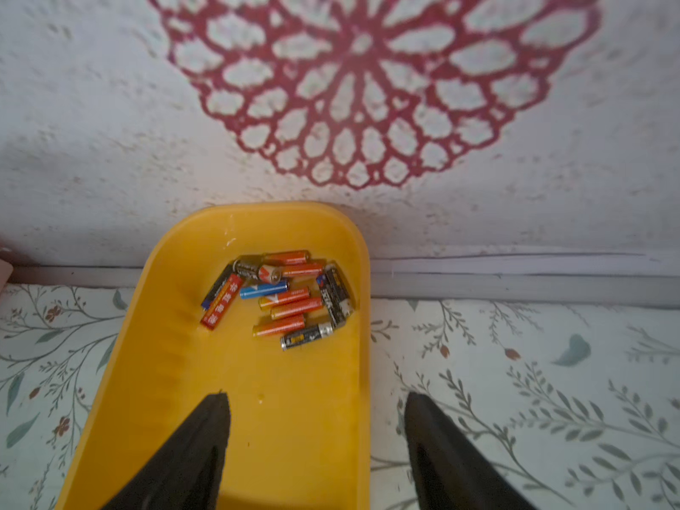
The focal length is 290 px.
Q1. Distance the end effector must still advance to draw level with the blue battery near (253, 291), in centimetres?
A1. about 14.6cm

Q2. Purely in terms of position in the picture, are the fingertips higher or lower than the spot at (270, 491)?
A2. higher

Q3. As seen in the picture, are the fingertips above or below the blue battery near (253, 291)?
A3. below

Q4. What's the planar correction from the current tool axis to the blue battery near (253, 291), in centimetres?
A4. left by 5.7cm and down by 5.4cm

